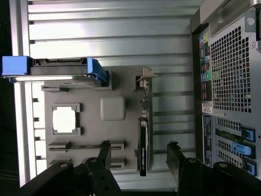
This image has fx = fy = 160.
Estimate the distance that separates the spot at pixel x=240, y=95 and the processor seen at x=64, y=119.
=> 29.2 centimetres
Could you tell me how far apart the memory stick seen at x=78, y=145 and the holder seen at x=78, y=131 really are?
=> 3.2 centimetres
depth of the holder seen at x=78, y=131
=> 31.3 centimetres
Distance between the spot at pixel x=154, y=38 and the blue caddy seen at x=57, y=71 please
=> 22.2 centimetres
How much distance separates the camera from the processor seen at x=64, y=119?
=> 30.9 centimetres
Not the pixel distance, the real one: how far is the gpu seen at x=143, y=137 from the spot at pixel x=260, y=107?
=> 15.3 centimetres
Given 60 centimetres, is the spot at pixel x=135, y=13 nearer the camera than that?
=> yes
